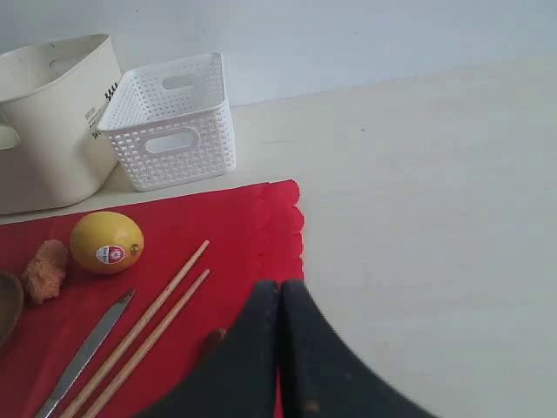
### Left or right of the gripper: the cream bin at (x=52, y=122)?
left

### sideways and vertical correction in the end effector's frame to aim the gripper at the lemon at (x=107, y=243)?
It's 14.6 cm left and 9.8 cm down.

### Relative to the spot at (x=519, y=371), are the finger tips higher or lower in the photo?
In the photo, the finger tips appear higher than the spot at (x=519, y=371).

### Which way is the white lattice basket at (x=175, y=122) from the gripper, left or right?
Left, that's it.

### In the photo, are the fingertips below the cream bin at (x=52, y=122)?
Yes.

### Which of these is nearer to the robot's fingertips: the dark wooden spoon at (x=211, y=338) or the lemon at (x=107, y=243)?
The closer one is the dark wooden spoon.

